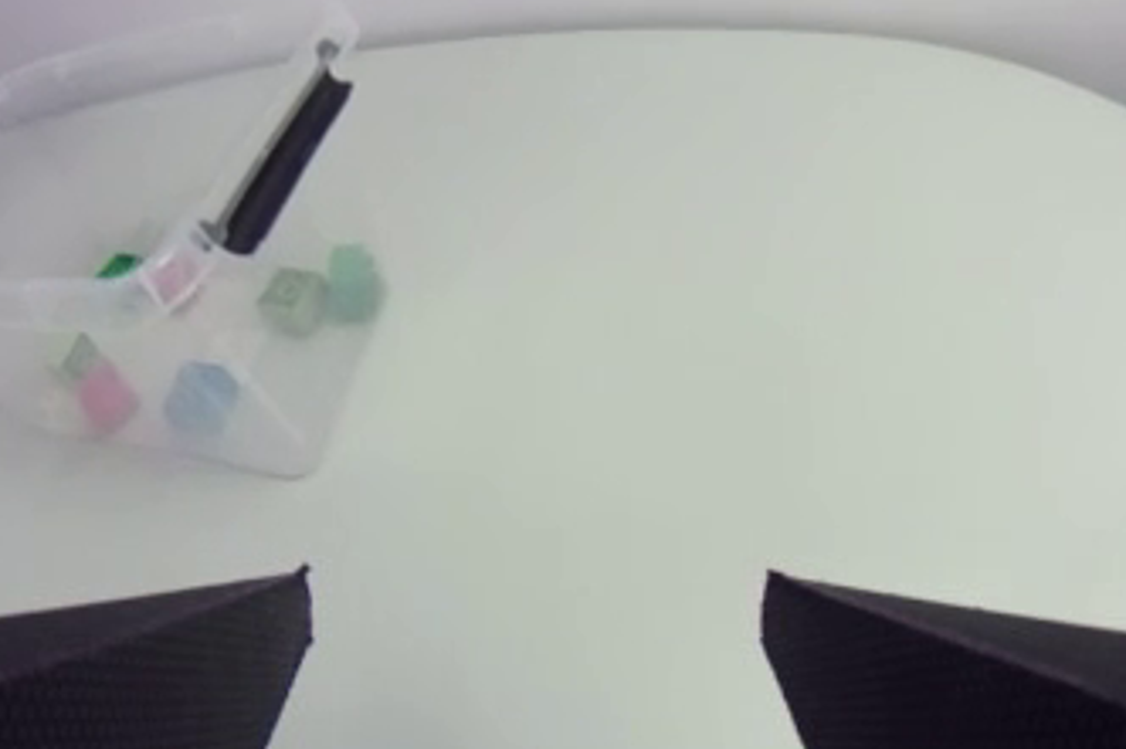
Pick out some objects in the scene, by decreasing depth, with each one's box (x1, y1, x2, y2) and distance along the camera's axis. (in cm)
green cube: [329, 244, 383, 322]; 41.3 cm
pink cube: [78, 363, 139, 437]; 35.2 cm
green cube: [258, 268, 329, 339]; 34.1 cm
blue cube: [163, 363, 241, 437]; 32.3 cm
pink cube: [153, 251, 200, 305]; 23.5 cm

